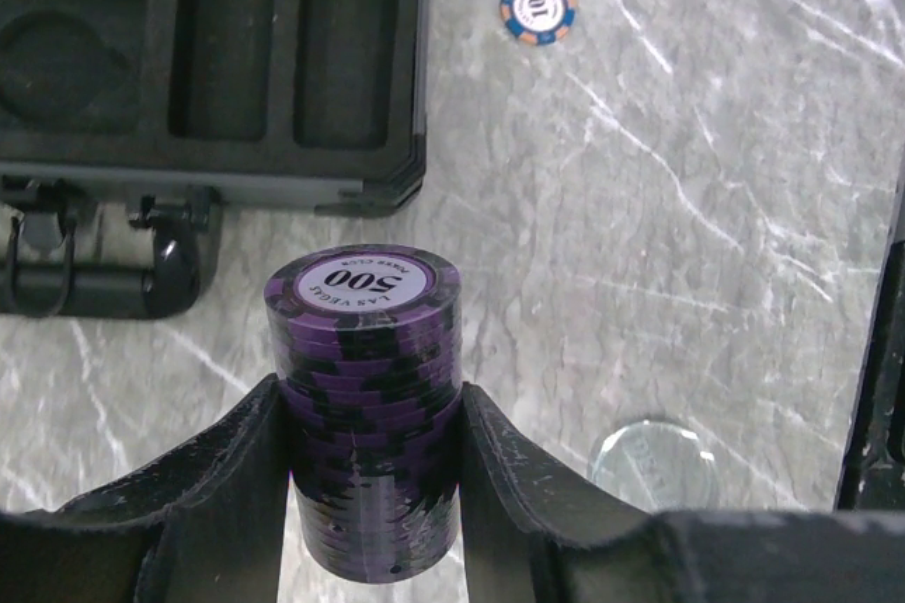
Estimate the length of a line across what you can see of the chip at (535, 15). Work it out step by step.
Real span ≈ 3.9 cm
Edge pixels: (503, 15), (574, 15)
Span in pixels = 574 - 503 = 71 px
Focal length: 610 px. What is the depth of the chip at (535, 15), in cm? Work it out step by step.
Distance = focal length * real span / span in pixels = 610 * 3.9 / 71 = 33.5 cm
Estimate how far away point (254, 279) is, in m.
0.300
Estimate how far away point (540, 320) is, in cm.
30.9
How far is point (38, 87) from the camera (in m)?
0.268
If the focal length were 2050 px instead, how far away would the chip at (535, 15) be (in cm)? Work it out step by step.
Distance = focal length * real span / span in pixels = 2050 * 3.9 / 71 = 112.6 cm
